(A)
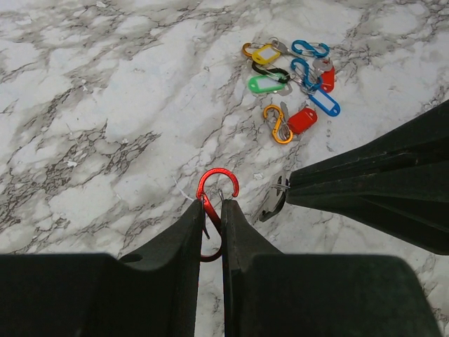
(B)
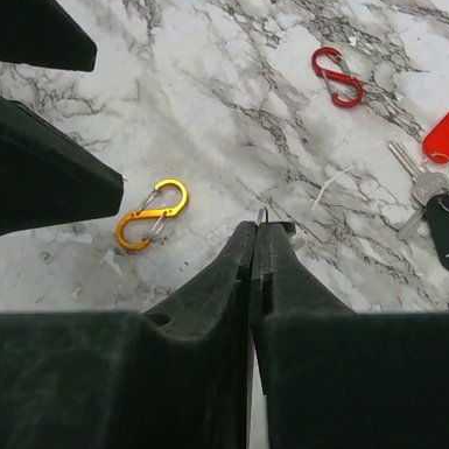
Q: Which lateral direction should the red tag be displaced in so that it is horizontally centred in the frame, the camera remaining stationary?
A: Left
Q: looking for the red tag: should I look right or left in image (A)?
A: Right
